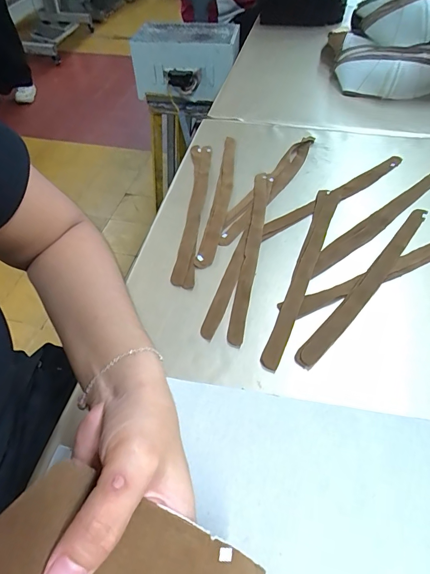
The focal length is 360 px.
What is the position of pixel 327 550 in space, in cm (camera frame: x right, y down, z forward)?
(8.5, 19.9, 27.6)

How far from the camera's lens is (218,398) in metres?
0.350

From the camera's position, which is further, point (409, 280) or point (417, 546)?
point (409, 280)

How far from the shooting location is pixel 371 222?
1.665ft

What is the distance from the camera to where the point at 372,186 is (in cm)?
56.9

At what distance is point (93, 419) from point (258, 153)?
20.98 inches

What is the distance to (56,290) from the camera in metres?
0.304

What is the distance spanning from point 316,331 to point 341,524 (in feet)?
0.579

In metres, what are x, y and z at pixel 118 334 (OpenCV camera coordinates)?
(-0.068, 0.033, 0.254)

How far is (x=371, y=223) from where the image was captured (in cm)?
50.7

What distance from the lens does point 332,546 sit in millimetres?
277

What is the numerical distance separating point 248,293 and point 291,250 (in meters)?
0.093

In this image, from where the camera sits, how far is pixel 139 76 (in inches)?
43.91

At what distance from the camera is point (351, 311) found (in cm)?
41.3

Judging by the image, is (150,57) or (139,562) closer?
(139,562)

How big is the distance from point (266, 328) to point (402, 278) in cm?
18.6

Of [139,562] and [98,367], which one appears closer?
[139,562]

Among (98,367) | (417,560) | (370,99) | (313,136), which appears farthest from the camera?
(370,99)

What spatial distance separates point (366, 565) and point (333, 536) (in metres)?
0.027

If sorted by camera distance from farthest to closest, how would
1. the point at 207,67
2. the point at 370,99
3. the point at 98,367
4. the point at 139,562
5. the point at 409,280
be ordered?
the point at 207,67 > the point at 370,99 > the point at 409,280 > the point at 98,367 > the point at 139,562

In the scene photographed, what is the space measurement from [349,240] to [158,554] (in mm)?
423

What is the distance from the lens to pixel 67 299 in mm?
292

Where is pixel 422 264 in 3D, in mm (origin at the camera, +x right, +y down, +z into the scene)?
(264, -29, 465)
